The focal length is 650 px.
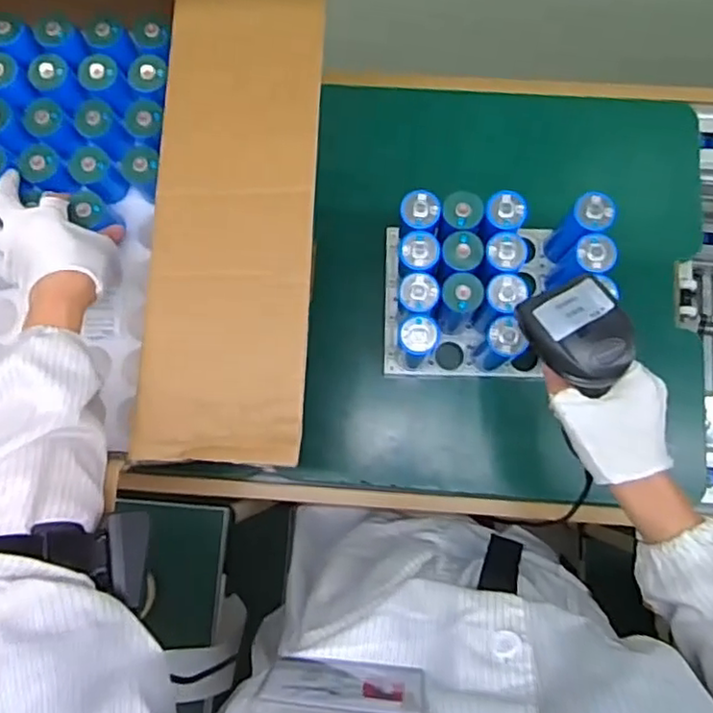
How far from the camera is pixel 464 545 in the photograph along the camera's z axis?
63.9 cm

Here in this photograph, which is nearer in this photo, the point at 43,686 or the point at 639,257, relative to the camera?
the point at 43,686

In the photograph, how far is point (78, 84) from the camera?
0.659 meters

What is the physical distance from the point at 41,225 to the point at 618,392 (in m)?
0.516

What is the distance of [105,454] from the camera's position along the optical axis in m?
0.526

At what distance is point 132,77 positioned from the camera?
0.654 metres

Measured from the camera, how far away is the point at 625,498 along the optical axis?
0.499 m

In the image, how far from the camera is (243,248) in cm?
54.7

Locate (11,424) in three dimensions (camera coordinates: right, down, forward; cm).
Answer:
(-25.1, 4.9, 47.5)

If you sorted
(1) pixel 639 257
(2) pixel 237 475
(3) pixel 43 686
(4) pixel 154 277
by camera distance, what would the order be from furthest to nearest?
(1) pixel 639 257, (2) pixel 237 475, (4) pixel 154 277, (3) pixel 43 686

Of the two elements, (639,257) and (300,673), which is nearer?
(300,673)

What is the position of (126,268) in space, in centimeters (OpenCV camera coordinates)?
(-24.1, -9.2, 67.9)

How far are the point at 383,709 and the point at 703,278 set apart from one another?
1.196 m

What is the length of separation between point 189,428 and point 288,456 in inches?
3.47

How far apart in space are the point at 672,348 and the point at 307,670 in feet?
1.937

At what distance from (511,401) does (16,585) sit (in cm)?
57.6

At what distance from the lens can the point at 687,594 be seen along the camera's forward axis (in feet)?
1.525

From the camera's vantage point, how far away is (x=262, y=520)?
39.48 inches

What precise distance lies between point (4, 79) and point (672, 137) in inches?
30.66

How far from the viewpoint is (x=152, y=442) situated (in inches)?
21.05

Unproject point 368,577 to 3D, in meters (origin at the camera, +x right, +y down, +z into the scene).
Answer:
(0.011, 0.199, 0.595)

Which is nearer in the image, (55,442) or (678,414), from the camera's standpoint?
(55,442)

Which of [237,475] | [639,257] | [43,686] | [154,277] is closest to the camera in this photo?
[43,686]
